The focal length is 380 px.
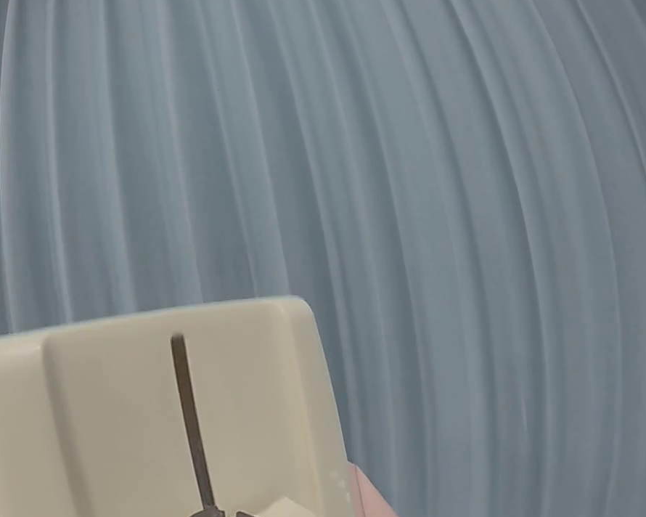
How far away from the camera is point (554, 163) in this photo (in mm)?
890

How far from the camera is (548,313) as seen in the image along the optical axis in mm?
850

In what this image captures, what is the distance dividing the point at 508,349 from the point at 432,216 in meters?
0.352

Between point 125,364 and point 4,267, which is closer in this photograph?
point 125,364

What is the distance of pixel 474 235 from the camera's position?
2.865 ft

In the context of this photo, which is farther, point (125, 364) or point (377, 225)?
point (377, 225)

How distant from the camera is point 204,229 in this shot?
81.3cm

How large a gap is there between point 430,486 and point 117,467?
3.178 feet

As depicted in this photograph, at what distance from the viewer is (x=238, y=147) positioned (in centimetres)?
84.9

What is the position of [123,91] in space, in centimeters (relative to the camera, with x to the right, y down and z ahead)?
(-50.1, -46.6, 88.5)

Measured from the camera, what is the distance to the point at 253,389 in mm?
113

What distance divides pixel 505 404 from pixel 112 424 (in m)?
0.961

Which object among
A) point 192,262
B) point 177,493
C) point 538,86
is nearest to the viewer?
point 177,493

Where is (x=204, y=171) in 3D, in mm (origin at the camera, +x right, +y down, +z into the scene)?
(-266, -207, 845)

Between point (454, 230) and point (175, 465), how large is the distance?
86.2 centimetres

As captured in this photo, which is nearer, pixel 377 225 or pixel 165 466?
pixel 165 466

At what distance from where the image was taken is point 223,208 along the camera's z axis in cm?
84.6

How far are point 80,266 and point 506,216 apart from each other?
1042mm

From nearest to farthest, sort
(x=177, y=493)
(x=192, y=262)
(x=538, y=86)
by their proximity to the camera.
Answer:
(x=177, y=493) → (x=192, y=262) → (x=538, y=86)

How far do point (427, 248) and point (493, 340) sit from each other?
0.262 m

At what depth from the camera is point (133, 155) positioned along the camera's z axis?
857mm

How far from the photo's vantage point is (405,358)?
857mm

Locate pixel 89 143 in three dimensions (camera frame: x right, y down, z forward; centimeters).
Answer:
(-59.7, -33.0, 87.1)
